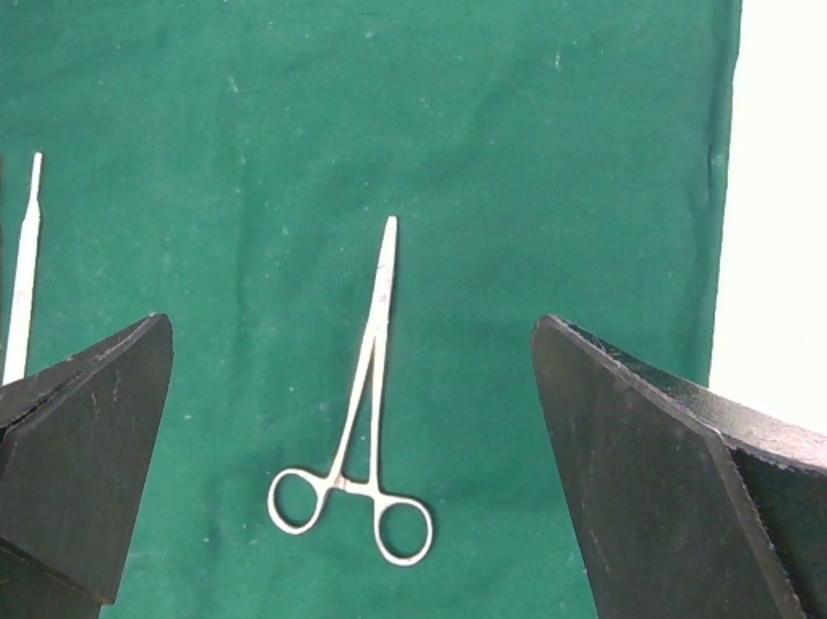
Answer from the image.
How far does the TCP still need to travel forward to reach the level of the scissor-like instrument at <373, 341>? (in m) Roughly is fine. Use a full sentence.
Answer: In the pointing direction, the distance still to close between the jaws and the scissor-like instrument at <373, 341> is 0.05 metres.
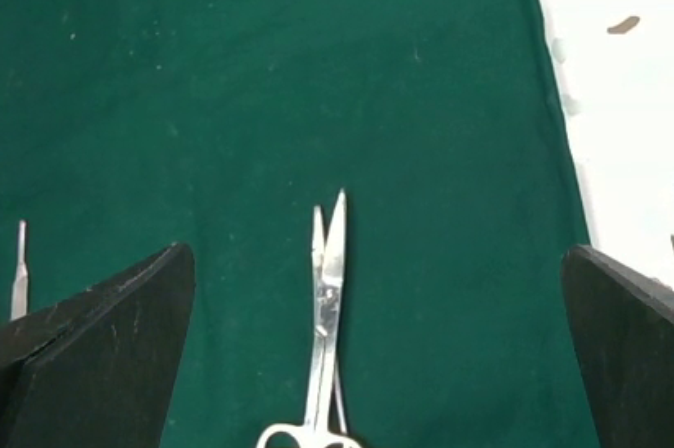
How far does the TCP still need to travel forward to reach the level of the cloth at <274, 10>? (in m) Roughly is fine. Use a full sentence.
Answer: In the pointing direction, the distance still to close between the jaws and the cloth at <274, 10> is 0.19 metres.
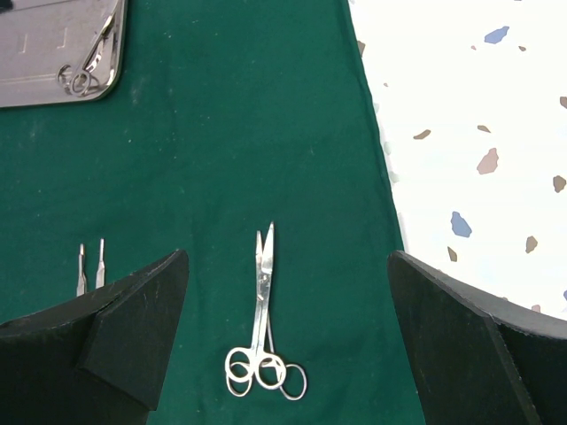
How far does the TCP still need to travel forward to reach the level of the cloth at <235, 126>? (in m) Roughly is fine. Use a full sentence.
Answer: In the pointing direction, the distance still to close between the jaws and the cloth at <235, 126> is 0.19 metres.
